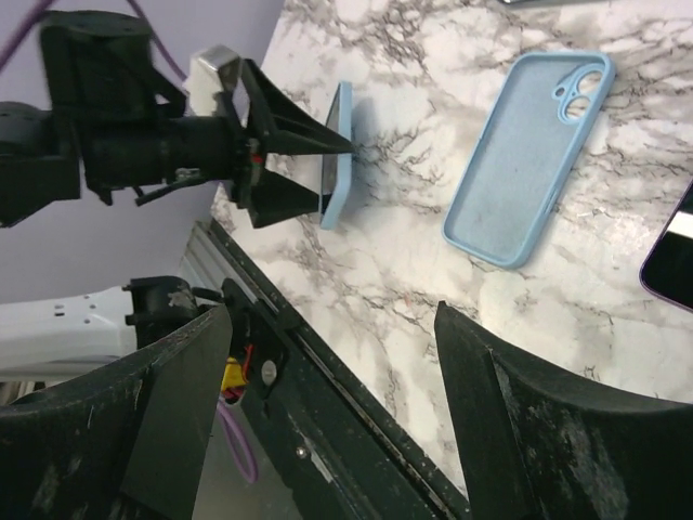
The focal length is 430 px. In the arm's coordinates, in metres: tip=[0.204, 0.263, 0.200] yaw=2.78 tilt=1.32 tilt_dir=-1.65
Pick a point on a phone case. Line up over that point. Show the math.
Phone case: at (343, 182)
Spot straight below the gripper: (557, 353)
Offset right in the picture ≈ -0.147 m
Offset up in the picture ≈ 0.166 m
Picture right, in the arm's axes = (cos(yaw), sin(yaw)) = (cos(2.78), sin(2.78)) = (-0.935, 0.354)
Picture up, in the arm's axes = (-sin(yaw), cos(yaw)) = (-0.354, -0.935)
Move = offset right × picture right + offset up × picture up = -0.147 × (-0.935, 0.354) + 0.166 × (-0.354, -0.935) = (0.079, -0.207) m
New position = tip + move = (0.204, 0.263) + (0.079, -0.207) = (0.283, 0.056) m
Length of the move = √(0.079² + (-0.207)²) = 0.222 m
Lined up before moving (within 0.02 m)? 0.222 ≥ 0.02, so no
